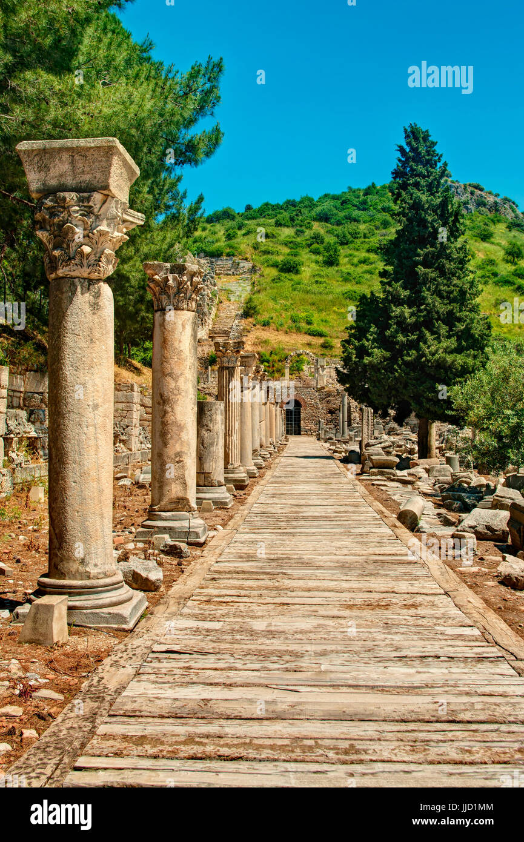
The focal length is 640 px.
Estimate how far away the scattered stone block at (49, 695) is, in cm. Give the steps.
Edge pixels: (30, 695), (64, 698)
Actual size ≈ 18.3 cm
Size in the image = √((64 − 30)² + (698 − 695)²) = 34 px
Distance = focal length × actual size / size in the image = 640 × 18.3 / 34 = 344.5 cm
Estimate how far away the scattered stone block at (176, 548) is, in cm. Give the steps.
Edge pixels: (159, 546), (190, 554)
Actual size ≈ 34.2 cm
Size in the image = √((190 − 159)² + (554 − 546)²) = 32 px
Distance = focal length × actual size / size in the image = 640 × 34.2 / 32 = 684.0 cm
